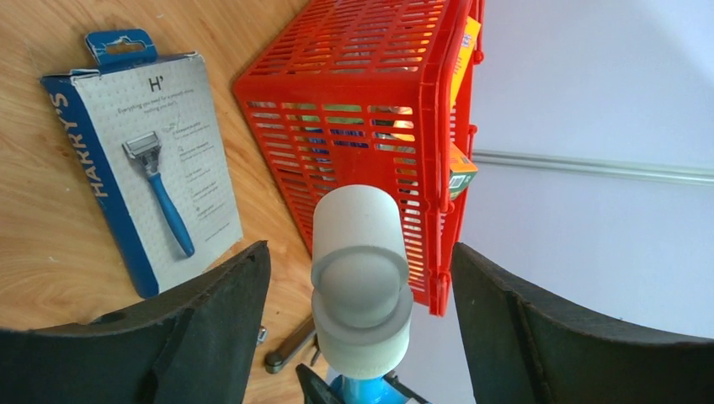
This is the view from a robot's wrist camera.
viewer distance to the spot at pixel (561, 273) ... 84.1 cm
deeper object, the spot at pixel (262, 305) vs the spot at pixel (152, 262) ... The spot at pixel (152, 262)
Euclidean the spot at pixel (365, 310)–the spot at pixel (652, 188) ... 102.3 cm
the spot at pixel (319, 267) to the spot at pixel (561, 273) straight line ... 87.4 cm
